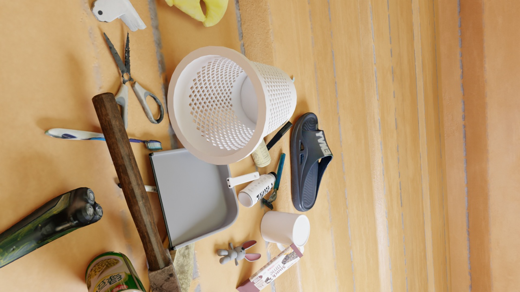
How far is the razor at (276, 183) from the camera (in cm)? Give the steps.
Opposite edges: (284, 153), (267, 207)
Real span across the view: about 13.7 cm
Span in pixels = sqrt((284 - 267)^2 + (207 - 153)^2) = 57 px
Focal length: about 370 px
Distance from the camera = focal length * real span / span in pixels = 370 * 13.7 / 57 = 88.9 cm
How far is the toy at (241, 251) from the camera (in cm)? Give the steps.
Opposite edges: (216, 252), (256, 242)
Real span across the view: about 8.7 cm
Span in pixels = sqrt((256 - 216)^2 + (252 - 242)^2) = 41 px
Distance from the camera = focal length * real span / span in pixels = 370 * 8.7 / 41 = 78.5 cm
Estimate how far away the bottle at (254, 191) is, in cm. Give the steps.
Opposite edges: (240, 203), (276, 174)
Real span across the view: about 10.4 cm
Span in pixels = sqrt((276 - 240)^2 + (203 - 174)^2) = 46 px
Distance from the camera = focal length * real span / span in pixels = 370 * 10.4 / 46 = 83.7 cm
